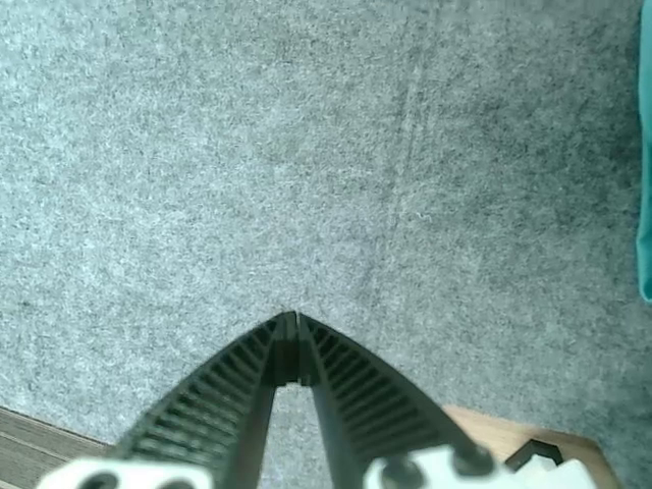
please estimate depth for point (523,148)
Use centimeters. 18.9
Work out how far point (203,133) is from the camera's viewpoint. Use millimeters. 204
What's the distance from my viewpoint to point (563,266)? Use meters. 0.191
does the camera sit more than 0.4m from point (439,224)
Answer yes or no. No
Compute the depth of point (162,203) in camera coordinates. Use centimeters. 20.9
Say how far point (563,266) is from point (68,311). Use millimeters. 225
